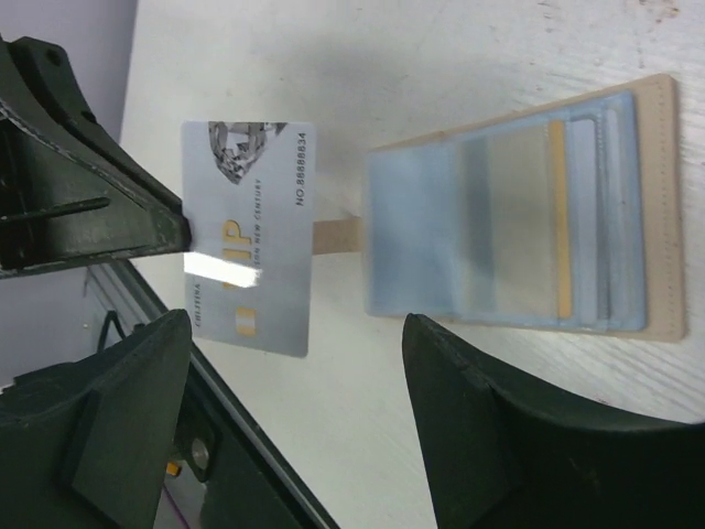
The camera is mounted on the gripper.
For pixel (620, 151) and pixel (83, 203), which is farther from the camera?
Pixel (620, 151)
Depth to pixel (653, 141), please.
20.2 centimetres
How much further from the camera does pixel (502, 224) appear to be than pixel (488, 399)?
15.8 centimetres
How far back from the lens is pixel (149, 500)?
10.4 centimetres
I need the actual distance from pixel (6, 247) to pixel (149, 500), not the on-screen one.
13.5 centimetres
